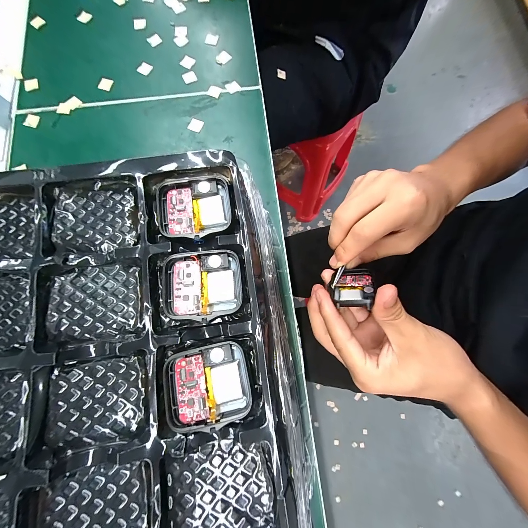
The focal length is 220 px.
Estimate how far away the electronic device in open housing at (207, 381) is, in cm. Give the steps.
Edge pixels: (209, 345), (208, 430)
Physical size: about 4.3 cm
Size in pixels = sqrt((209 - 208)^2 + (430 - 345)^2) = 85 px
Distance = focal length * physical size / size in pixels = 220 * 4.3 / 85 = 11.1 cm
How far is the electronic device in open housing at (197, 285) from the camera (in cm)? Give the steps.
Edge pixels: (162, 285), (241, 285)
Physical size: about 4.5 cm
Size in pixels = 241 - 162 = 79 px
Distance = focal length * physical size / size in pixels = 220 * 4.5 / 79 = 12.5 cm
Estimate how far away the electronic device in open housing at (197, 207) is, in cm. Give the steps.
Edge pixels: (155, 208), (231, 208)
Physical size: about 4.5 cm
Size in pixels = 231 - 155 = 76 px
Distance = focal length * physical size / size in pixels = 220 * 4.5 / 76 = 13.0 cm
